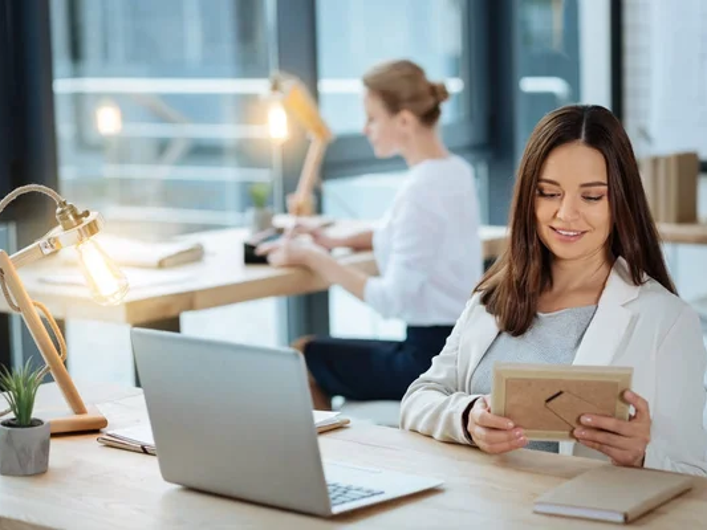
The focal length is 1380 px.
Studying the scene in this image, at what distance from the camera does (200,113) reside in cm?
499

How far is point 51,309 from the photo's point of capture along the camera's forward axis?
3753mm

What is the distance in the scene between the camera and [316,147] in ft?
15.8

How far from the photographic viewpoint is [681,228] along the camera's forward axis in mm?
5129

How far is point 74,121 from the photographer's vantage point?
4480 millimetres

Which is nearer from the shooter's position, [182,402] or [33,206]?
[182,402]

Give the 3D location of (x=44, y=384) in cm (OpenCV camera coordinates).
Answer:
(-62, 24, 277)

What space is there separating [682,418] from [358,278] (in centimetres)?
192

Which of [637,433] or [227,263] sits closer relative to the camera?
[637,433]

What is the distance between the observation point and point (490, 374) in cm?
249

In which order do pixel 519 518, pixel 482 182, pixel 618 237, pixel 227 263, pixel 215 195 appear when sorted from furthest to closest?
pixel 482 182
pixel 215 195
pixel 227 263
pixel 618 237
pixel 519 518

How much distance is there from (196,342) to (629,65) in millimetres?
4652

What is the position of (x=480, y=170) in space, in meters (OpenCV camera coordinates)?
(0.58, -0.44, 6.33)

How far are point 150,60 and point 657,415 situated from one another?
9.76 feet

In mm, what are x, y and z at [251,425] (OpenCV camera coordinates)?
(-140, 221, 1888)

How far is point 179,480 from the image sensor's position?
80.2 inches

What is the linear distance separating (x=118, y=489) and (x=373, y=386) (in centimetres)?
203

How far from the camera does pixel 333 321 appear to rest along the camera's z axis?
5.53 m

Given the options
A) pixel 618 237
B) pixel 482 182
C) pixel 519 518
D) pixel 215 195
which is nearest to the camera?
pixel 519 518

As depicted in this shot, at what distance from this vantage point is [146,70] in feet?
15.6

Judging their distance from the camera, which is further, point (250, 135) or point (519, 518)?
point (250, 135)

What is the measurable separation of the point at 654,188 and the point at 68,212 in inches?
133

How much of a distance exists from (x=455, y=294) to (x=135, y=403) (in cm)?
159
